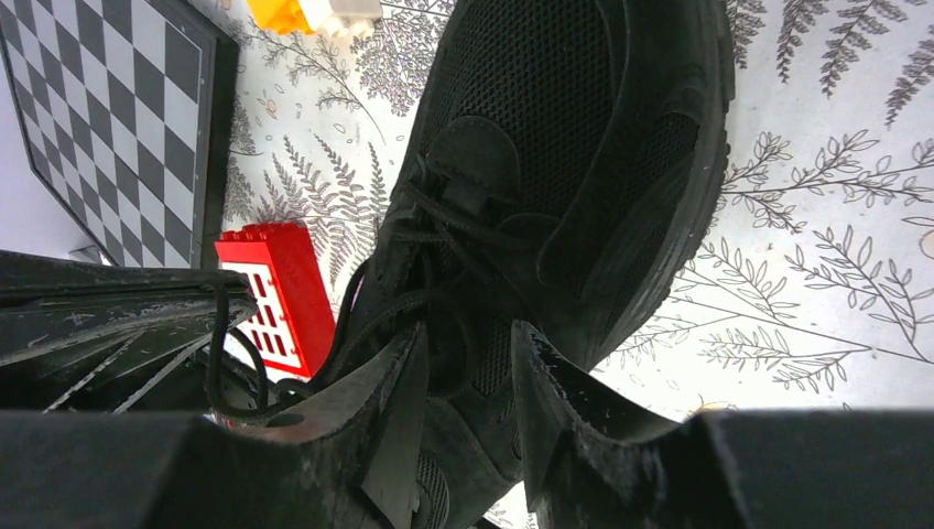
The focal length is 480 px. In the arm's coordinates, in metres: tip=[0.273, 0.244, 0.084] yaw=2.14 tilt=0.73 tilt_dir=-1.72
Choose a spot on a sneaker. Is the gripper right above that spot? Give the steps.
Sneaker: at (543, 228)
Where the gripper would land: (468, 328)
Gap right in the image ≈ 0.017 m
Gap up in the image ≈ 0.033 m
Image right, in the arm's axes = (cos(yaw), sin(yaw)) = (cos(2.14), sin(2.14)) = (-0.539, 0.842)
Image up, in the arm's axes = (-sin(yaw), cos(yaw)) = (-0.842, -0.539)
Move = gap right × image right + gap up × image up = 0.017 × (-0.539, 0.842) + 0.033 × (-0.842, -0.539) = (-0.037, -0.003) m
Goal = tip + move = (0.273, 0.244) + (-0.037, -0.003) = (0.236, 0.241) m
Distance to move = √((-0.037)² + (-0.003)²) = 0.037 m
Lined up (within 0.02 m)? 0.037 ≥ 0.02, so no
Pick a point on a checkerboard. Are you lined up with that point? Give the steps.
Checkerboard: at (121, 65)
Where the gripper would land: (468, 328)
Gap right in the image ≈ -0.328 m
Gap up in the image ≈ 0.075 m
Image right, in the arm's axes = (cos(yaw), sin(yaw)) = (cos(2.14), sin(2.14)) = (-0.539, 0.842)
Image up, in the arm's axes = (-sin(yaw), cos(yaw)) = (-0.842, -0.539)
Move = gap right × image right + gap up × image up = -0.328 × (-0.539, 0.842) + 0.075 × (-0.842, -0.539) = (0.114, -0.317) m
Goal = tip + move = (0.273, 0.244) + (0.114, -0.317) = (0.387, -0.073) m
Distance to move = √(0.114² + (-0.317)²) = 0.337 m
Lined up (within 0.02 m)? 0.337 ≥ 0.02, so no
